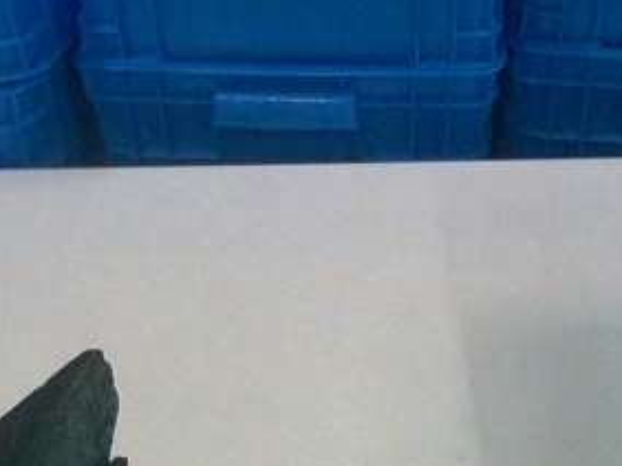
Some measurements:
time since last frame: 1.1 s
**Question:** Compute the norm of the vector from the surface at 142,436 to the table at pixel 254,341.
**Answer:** About 7.8 centimeters.

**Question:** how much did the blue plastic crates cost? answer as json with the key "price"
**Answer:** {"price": "can't tell from the photo"}

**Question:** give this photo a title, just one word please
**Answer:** workspace

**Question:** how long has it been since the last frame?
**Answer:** 1.1 seconds

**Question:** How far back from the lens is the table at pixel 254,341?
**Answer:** About 48.2 centimeters.

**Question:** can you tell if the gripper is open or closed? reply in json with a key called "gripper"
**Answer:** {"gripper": "can't tell"}

